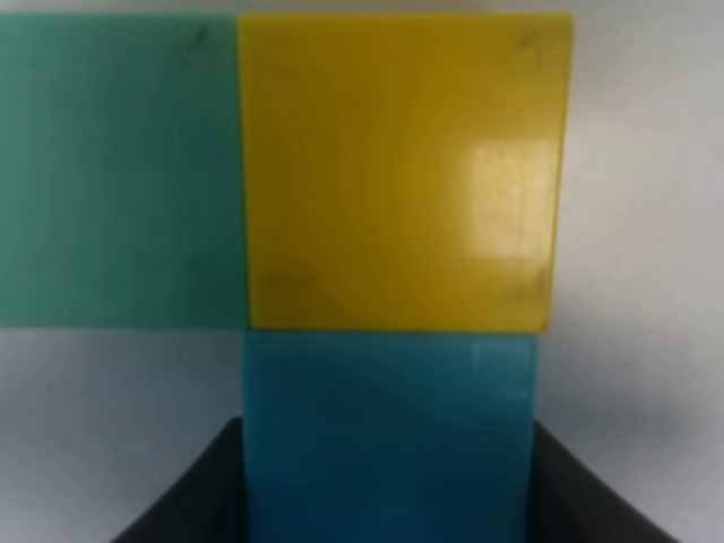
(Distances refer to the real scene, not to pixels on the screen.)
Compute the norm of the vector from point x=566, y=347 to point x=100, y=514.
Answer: 10.4 centimeters
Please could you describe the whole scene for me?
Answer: Smooth, square-looking blocks in green, yellow and blue sit close together against a plain pale grey surface. The yellow one has a bright reflection on its face, and dark gripper fingers show on either side of the blue one at the bottom. The picture is slightly blurry.
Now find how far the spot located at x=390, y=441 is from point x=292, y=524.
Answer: 1.8 centimeters
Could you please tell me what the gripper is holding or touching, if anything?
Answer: It appears to be holding a blue block between its two dark fingers.
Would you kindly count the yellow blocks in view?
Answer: One yellow block.
